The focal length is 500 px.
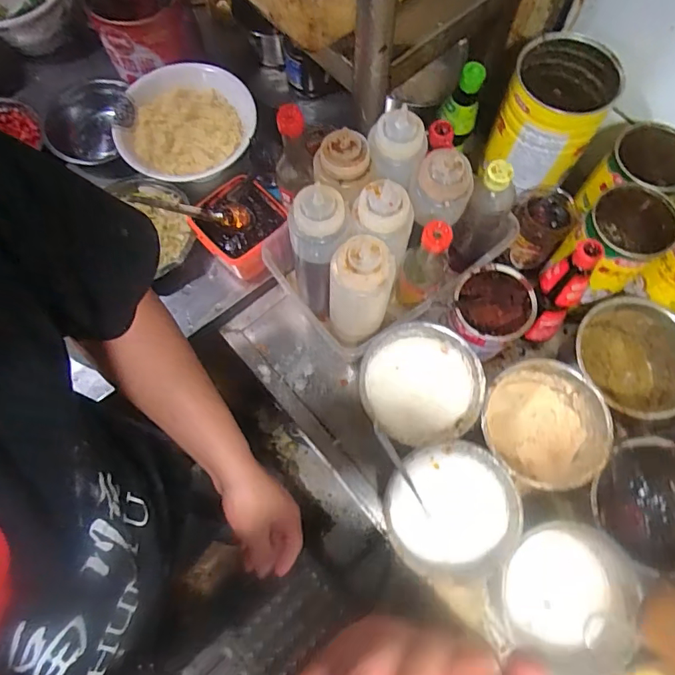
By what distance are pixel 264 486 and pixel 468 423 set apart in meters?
0.265

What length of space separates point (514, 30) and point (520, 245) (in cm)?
33.5

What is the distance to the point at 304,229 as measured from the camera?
546 millimetres

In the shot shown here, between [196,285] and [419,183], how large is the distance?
38.9cm

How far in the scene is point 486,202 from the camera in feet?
2.013

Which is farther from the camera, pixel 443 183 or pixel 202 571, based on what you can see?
pixel 202 571

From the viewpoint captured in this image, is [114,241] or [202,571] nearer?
[114,241]

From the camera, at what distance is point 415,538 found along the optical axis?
0.615 m

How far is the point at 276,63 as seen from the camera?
880 mm

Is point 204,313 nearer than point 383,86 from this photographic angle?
No

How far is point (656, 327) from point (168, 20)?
851mm

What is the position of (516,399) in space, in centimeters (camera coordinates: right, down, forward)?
(25.3, 8.7, 70.3)

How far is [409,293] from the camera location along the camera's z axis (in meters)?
0.670

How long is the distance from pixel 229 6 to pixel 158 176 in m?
0.389

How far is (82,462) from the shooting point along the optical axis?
32.4cm

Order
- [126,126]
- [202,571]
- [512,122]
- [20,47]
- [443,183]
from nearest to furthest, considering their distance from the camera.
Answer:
1. [443,183]
2. [512,122]
3. [126,126]
4. [20,47]
5. [202,571]

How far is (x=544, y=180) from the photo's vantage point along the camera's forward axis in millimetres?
695

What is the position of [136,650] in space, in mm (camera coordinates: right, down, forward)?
(-499, 778, 1240)

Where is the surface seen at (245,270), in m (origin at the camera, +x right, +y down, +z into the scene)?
(-0.140, -0.102, 0.761)

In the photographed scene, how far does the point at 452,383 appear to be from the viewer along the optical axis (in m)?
0.663

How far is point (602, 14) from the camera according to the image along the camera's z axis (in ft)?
2.175

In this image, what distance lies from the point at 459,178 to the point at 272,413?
1.094 meters

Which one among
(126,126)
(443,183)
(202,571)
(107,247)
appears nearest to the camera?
(107,247)
